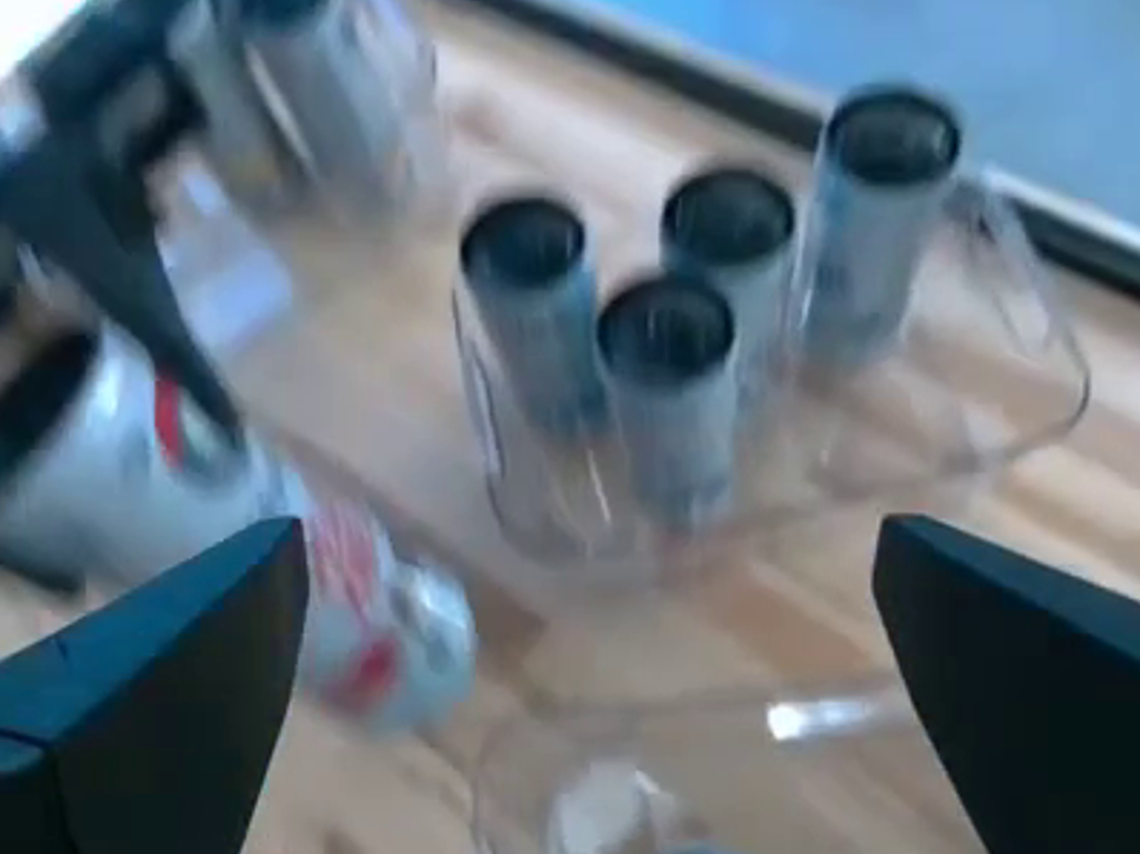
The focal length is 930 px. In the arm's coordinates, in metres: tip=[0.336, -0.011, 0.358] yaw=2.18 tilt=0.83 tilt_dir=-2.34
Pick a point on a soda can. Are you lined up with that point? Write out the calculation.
Soda can: pixel (528, 262)
Where the gripper would land if it went straight down: (709, 772)
Error right in the image ≈ -0.052 m
Error up in the image ≈ 0.186 m
Image right, in the arm's axes = (cos(yaw), sin(yaw)) = (cos(2.18), sin(2.18)) = (-0.572, 0.820)
Image up, in the arm's axes = (-sin(yaw), cos(yaw)) = (-0.820, -0.572)
Move = error right * image right + error up * image up = -0.052 * (-0.572, 0.820) + 0.186 * (-0.820, -0.572) = (-0.123, -0.149) m
Goal = tip + move = (0.336, -0.011) + (-0.123, -0.149) = (0.213, -0.160) m
Length of the move = sqrt((-0.123)^2 + (-0.149)^2) = 0.193 m
Lined up (within 0.02 m)? 0.193 >= 0.02, so no
